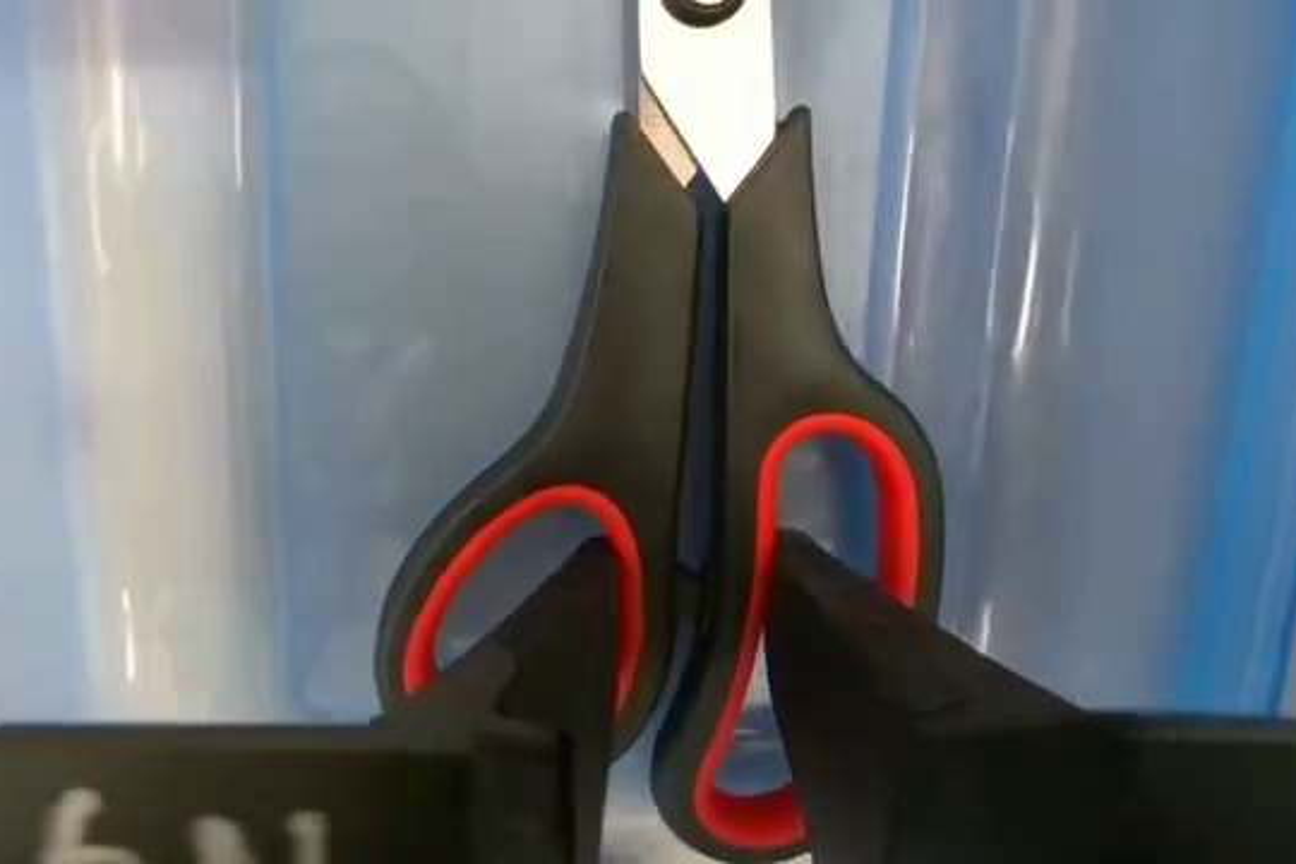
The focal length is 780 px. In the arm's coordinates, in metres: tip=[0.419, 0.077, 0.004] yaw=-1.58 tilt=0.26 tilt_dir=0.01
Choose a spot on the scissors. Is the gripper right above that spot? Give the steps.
Scissors: at (670, 519)
Spot straight below the gripper: (684, 568)
Gap right in the picture ≈ -0.003 m
Gap up in the picture ≈ 0.009 m
Picture right, in the arm's axes = (cos(yaw), sin(yaw)) = (cos(-1.58), sin(-1.58)) = (-0.009, -1.000)
Picture up, in the arm's axes = (-sin(yaw), cos(yaw)) = (1.000, -0.009)
Move = gap right × picture right + gap up × picture up = -0.003 × (-0.009, -1.000) + 0.009 × (1.000, -0.009) = (0.009, 0.003) m
Target = tip + move = (0.419, 0.077) + (0.009, 0.003) = (0.428, 0.080) m
Length of the move = √(0.009² + 0.003²) = 0.009 m
Lined up (within 0.02 m)? 0.009 < 0.02, so yes
